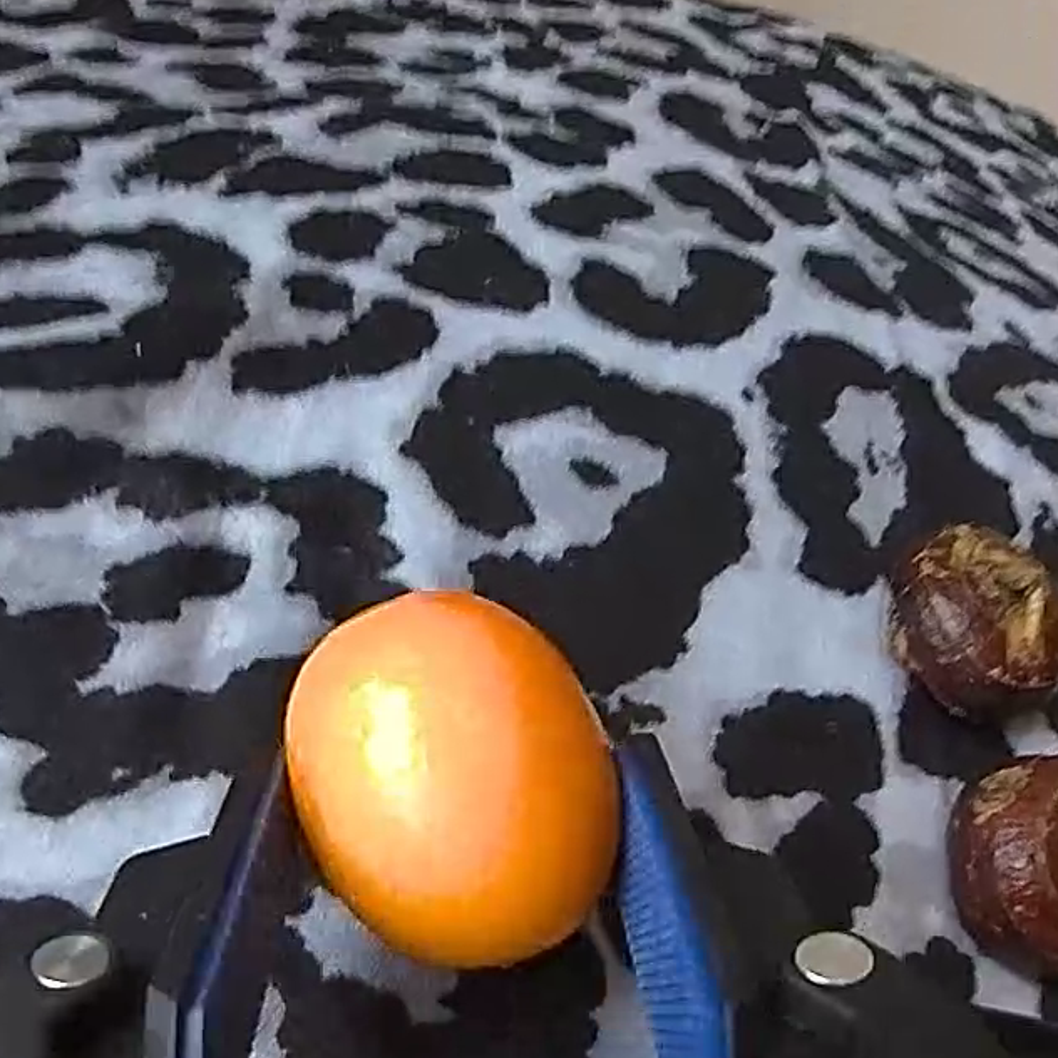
> If the hand sits mid-frame, which side of it, left or right, has less room to spare because of the brown fruit at column 1043, row 842?
right
> Turned a quarter turn clockwise, would the orange fruit at column 447, row 759 sit above the brown fruit at column 1043, row 842 in the picture?
yes
